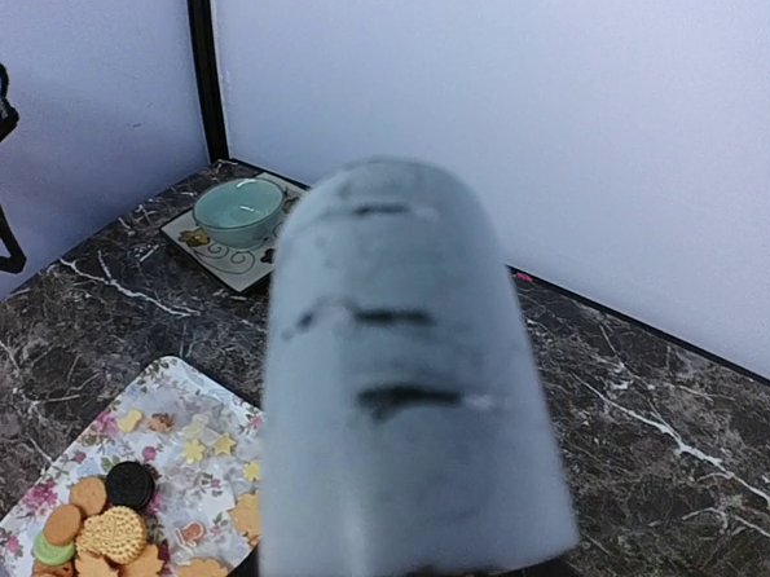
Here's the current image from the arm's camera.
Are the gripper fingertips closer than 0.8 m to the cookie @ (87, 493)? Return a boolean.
True
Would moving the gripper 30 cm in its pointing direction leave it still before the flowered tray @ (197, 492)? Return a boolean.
False
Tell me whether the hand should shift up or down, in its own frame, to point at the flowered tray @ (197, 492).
Down
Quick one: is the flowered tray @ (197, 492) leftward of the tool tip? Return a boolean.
True
